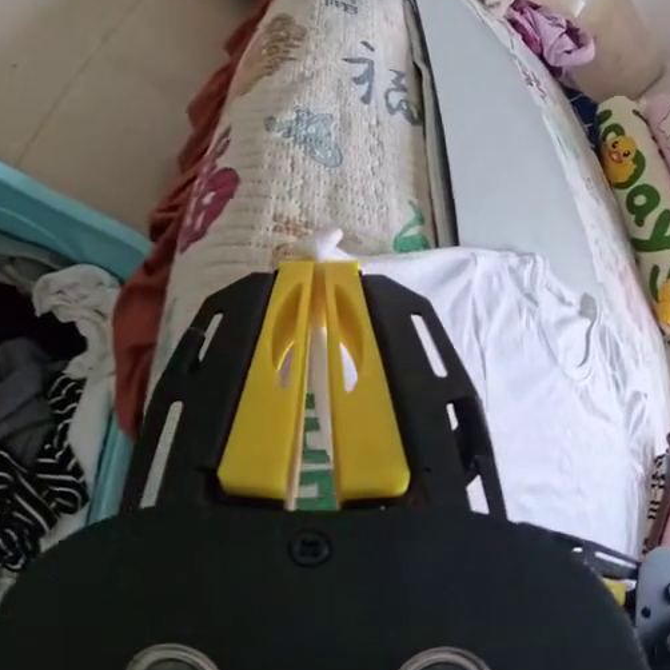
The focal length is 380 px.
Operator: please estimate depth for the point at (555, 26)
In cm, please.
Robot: The camera is separated from the point at (555, 26) by 107.8 cm.
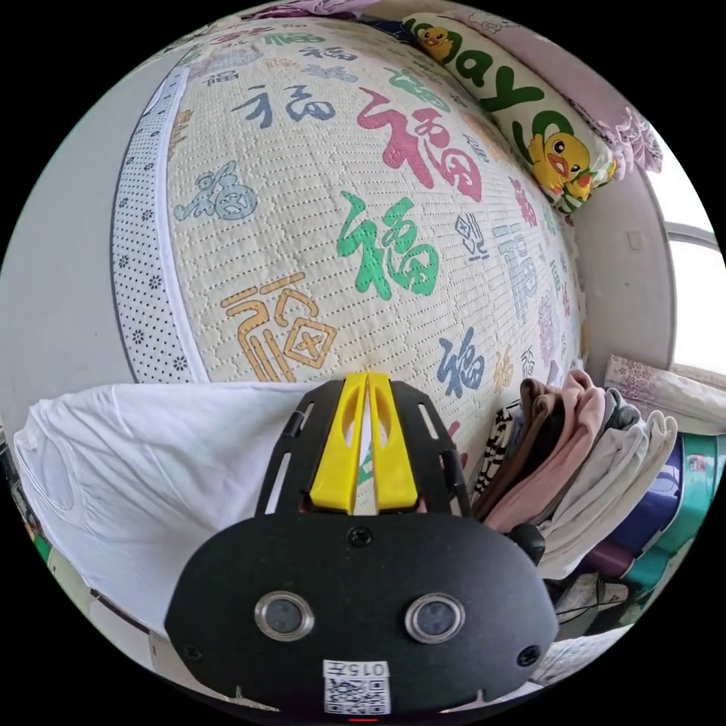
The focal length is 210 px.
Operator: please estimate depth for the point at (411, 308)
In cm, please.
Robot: The camera is separated from the point at (411, 308) by 19.2 cm.
